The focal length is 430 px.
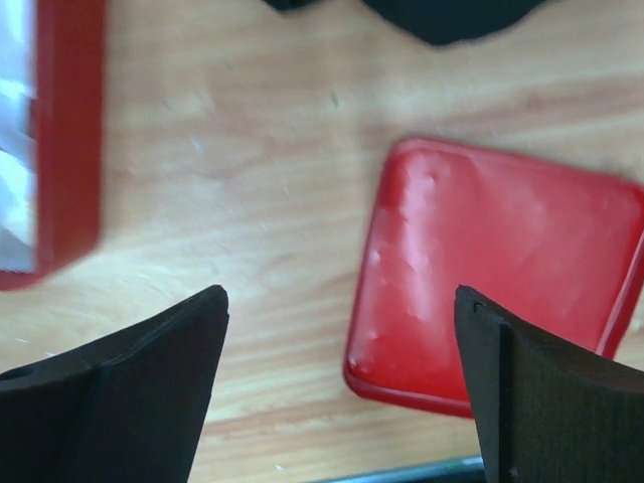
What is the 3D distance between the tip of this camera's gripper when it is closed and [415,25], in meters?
0.149

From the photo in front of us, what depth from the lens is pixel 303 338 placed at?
311 millimetres

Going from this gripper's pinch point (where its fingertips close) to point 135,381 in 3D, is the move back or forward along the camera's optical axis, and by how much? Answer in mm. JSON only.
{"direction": "back", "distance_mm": 60}

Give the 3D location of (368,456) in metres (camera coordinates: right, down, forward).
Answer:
(0.037, 0.168, 0.335)

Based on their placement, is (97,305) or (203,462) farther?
(203,462)

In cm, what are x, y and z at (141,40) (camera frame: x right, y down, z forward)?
(-10.6, -11.9, 26.3)

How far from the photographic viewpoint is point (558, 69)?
251 millimetres

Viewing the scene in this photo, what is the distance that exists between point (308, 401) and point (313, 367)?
29 millimetres

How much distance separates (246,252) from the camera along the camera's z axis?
29.5 cm

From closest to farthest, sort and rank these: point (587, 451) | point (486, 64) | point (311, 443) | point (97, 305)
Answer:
point (587, 451) → point (486, 64) → point (97, 305) → point (311, 443)

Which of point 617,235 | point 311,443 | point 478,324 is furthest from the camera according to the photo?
point 311,443

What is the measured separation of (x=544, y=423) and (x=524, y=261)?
9.14 inches

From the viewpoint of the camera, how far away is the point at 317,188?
0.921 feet

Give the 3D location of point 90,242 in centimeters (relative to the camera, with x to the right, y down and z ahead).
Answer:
(-14.6, 0.0, 28.6)

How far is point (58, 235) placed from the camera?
254mm

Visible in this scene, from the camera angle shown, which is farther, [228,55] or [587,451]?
[228,55]

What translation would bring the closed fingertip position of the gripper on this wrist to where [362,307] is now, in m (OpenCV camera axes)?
(0.022, 0.027, 0.150)

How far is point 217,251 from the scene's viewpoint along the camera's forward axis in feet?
0.972

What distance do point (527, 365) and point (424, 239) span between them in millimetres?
206

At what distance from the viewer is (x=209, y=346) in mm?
132

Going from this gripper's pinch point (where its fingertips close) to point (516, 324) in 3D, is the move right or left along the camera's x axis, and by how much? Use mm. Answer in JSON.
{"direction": "right", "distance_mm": 40}

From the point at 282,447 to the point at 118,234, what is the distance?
0.198 metres

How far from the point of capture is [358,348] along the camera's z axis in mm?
308

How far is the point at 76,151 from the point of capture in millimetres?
256

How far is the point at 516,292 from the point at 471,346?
192 millimetres

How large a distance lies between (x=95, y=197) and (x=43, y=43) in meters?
0.095
